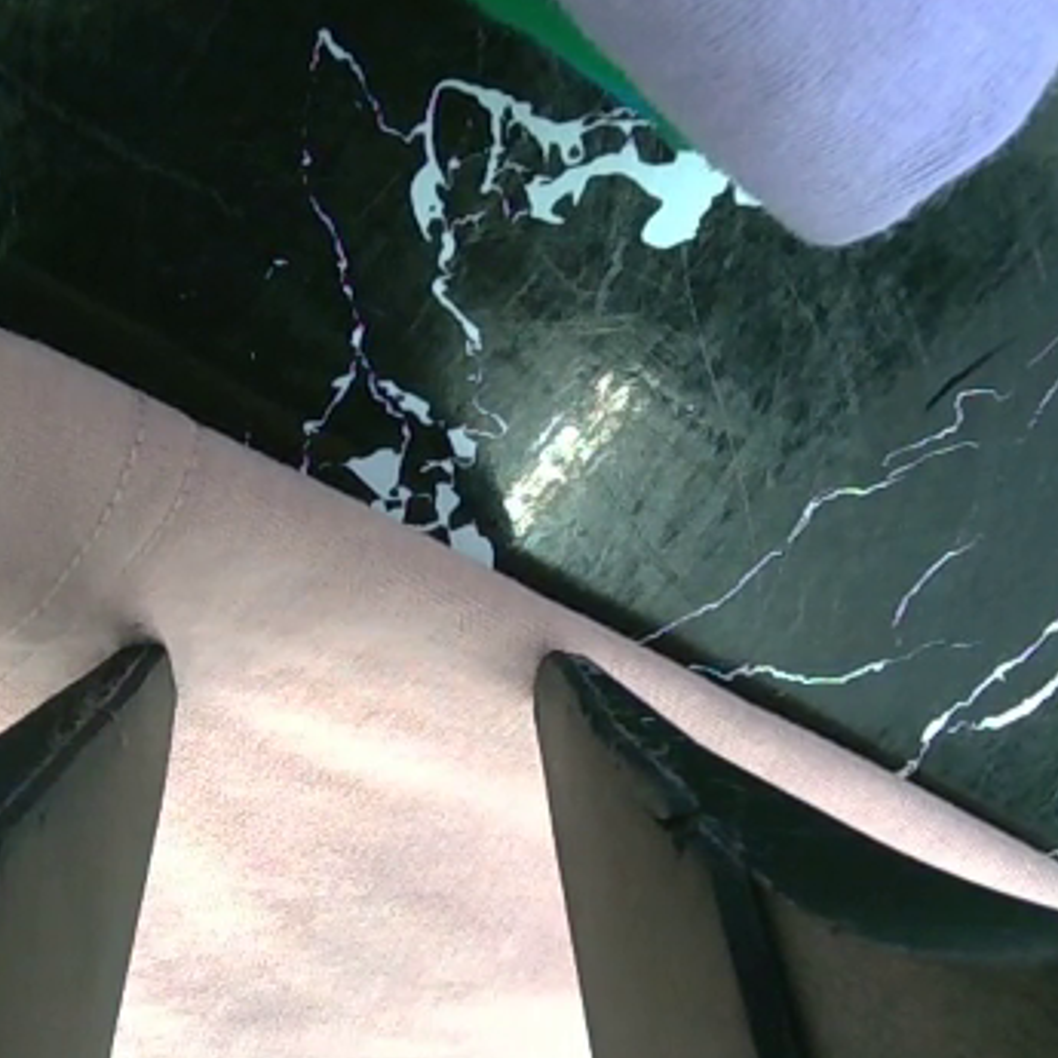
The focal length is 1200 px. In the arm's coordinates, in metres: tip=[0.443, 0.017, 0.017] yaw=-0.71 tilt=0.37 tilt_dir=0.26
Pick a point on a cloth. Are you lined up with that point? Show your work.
Cloth: at (351, 1041)
Spot straight below the gripper: (338, 659)
Gap right in the image ≈ 0.002 m
Gap up in the image ≈ -0.077 m
Image right, in the arm's axes = (cos(yaw), sin(yaw)) = (cos(-0.71), sin(-0.71)) = (0.758, -0.652)
Image up, in the arm's axes = (-sin(yaw), cos(yaw)) = (0.652, 0.758)
Move = gap right × image right + gap up × image up = 0.002 × (0.758, -0.652) + (-0.077) × (0.652, 0.758) = (-0.049, -0.060) m
Goal = tip + move = (0.443, 0.017) + (-0.049, -0.060) = (0.394, -0.043) m
Distance to move = √((-0.049)² + (-0.060)²) = 0.077 m
Lined up (within 0.02 m)? 0.077 ≥ 0.02, so no
